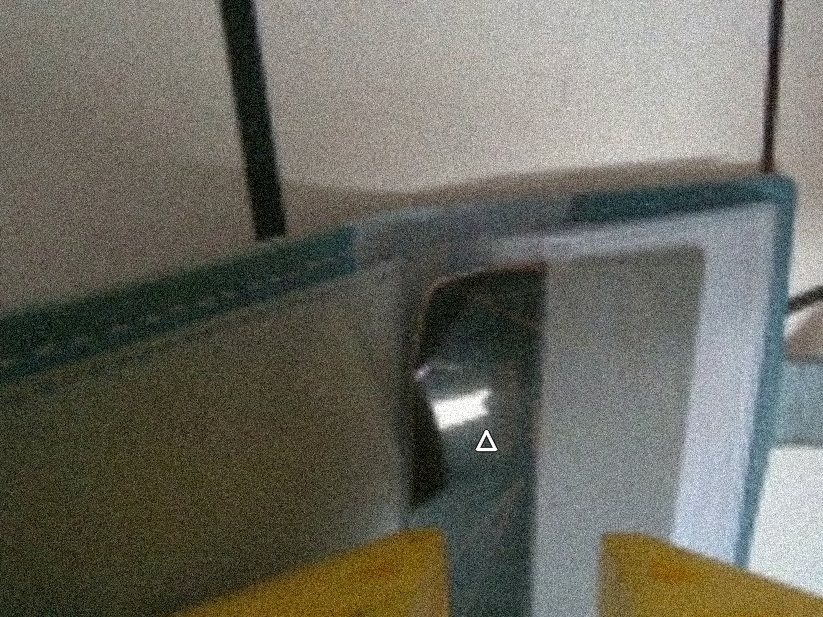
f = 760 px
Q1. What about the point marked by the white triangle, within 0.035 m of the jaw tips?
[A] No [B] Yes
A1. B

